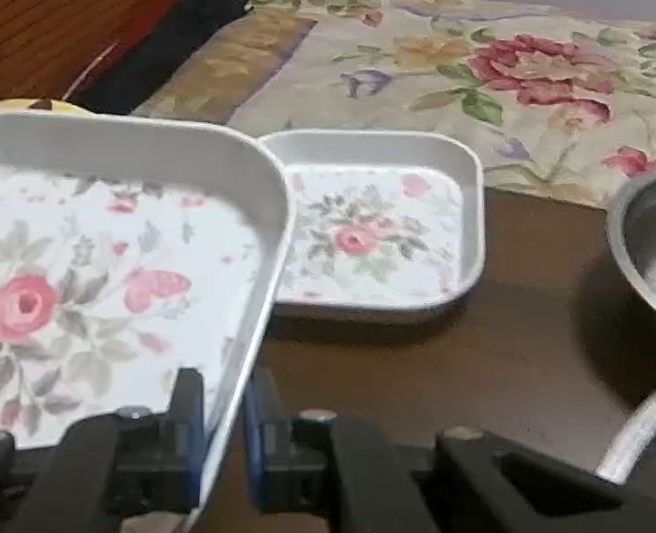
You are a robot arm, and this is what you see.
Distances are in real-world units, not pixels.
[INFO] range pixel (162,17) to pixel (465,192): 93.1 cm
[INFO] pixel (487,322) camera range: 31.0 cm
[INFO] camera range to pixel (465,192): 37.3 cm
[INFO] distance from camera to pixel (606,289): 31.8 cm
